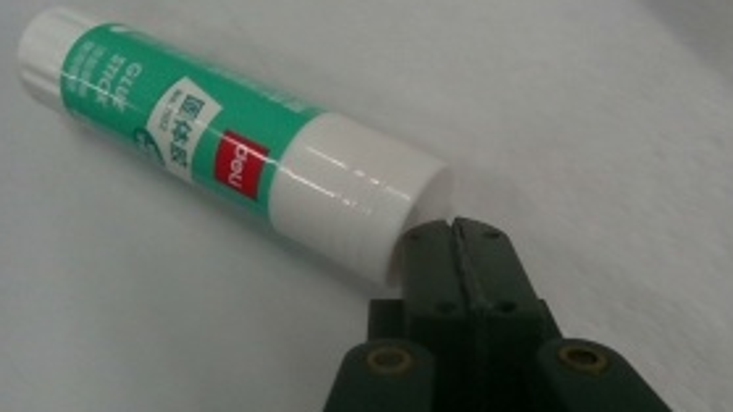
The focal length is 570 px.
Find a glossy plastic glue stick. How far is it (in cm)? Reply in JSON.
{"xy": [342, 187], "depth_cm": 9.9}
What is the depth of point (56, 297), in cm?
13.5
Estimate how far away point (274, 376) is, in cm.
11.9
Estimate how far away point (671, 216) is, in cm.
10.9
